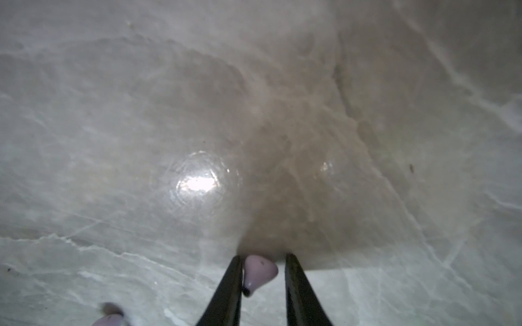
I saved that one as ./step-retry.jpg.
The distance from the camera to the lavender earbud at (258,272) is 9 cm.
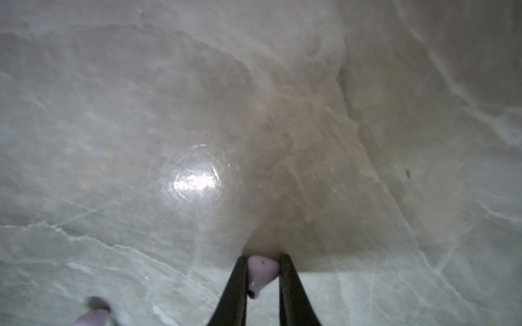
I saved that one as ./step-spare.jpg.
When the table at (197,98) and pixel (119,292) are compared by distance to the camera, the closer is the table at (197,98).
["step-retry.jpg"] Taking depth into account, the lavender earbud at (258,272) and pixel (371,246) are 6 cm apart.
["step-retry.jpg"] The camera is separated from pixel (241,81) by 6 cm.
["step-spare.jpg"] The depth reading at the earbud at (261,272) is 9 cm.
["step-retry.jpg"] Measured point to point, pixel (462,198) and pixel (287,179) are 7 cm apart.
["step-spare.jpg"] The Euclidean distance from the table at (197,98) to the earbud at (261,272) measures 8 cm.
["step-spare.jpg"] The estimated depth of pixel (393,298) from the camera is 10 cm.
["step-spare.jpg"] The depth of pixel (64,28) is 6 cm.
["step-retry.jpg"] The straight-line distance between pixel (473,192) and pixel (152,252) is 15 cm.
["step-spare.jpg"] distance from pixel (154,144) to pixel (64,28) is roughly 4 cm
